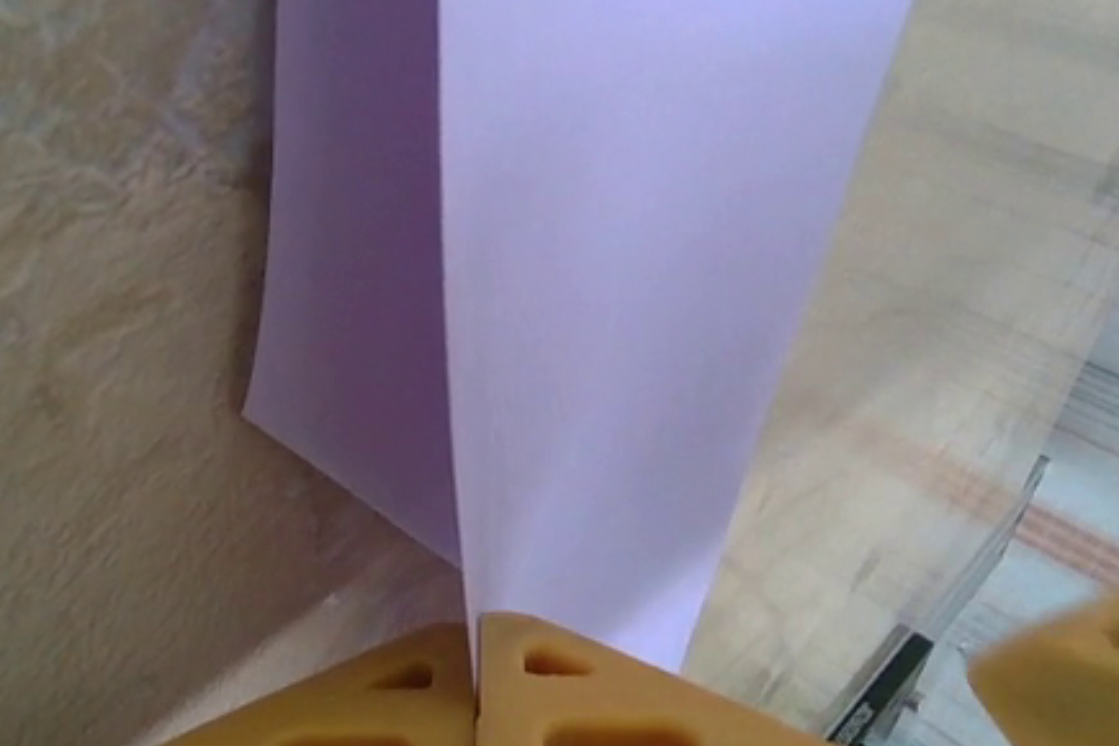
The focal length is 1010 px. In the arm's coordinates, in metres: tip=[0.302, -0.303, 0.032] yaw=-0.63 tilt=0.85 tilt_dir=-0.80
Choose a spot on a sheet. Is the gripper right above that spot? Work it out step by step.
Sheet: pixel (680, 70)
Where the gripper would land: (358, 573)
Gap right in the image ≈ 0.044 m
Gap up in the image ≈ 0.043 m
Image right, in the arm's axes = (cos(yaw), sin(yaw)) = (cos(-0.63), sin(-0.63)) = (0.808, -0.589)
Image up, in the arm's axes = (-sin(yaw), cos(yaw)) = (0.589, 0.808)
Move = gap right * image right + gap up * image up = 0.044 * (0.808, -0.589) + 0.043 * (0.589, 0.808) = (0.061, 0.009) m
Target = tip + move = (0.302, -0.303) + (0.061, 0.009) = (0.363, -0.294) m
Length of the move = sqrt(0.061^2 + 0.009^2) = 0.062 m
Lined up (within 0.02 m)? 0.062 >= 0.02, so no
